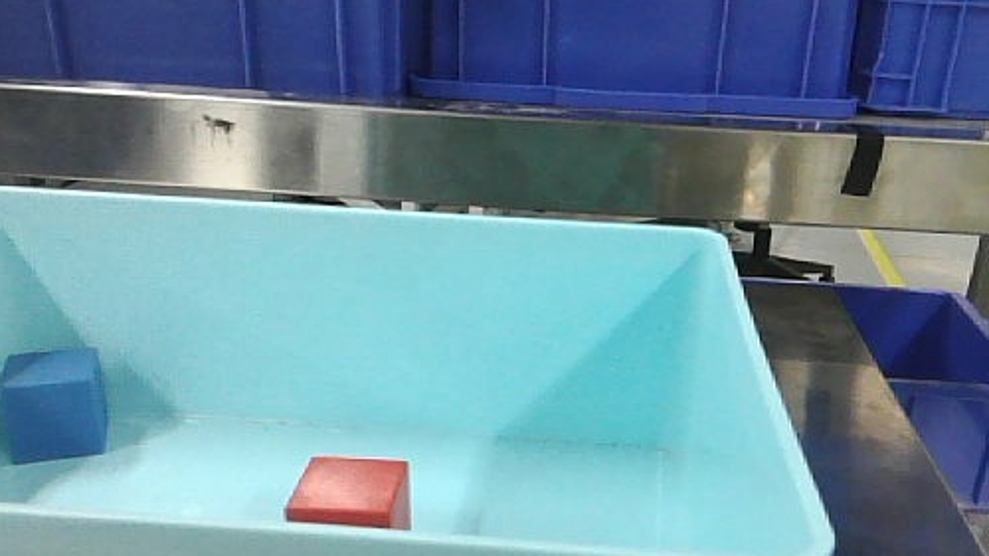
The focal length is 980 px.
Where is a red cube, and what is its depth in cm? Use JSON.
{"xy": [351, 493], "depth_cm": 30.4}
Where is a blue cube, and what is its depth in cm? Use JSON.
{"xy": [52, 406], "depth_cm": 39.2}
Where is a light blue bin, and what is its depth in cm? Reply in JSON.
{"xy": [764, 541], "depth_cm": 24.1}
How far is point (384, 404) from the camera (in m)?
0.433
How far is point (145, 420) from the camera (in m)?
0.435
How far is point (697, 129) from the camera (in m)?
0.596
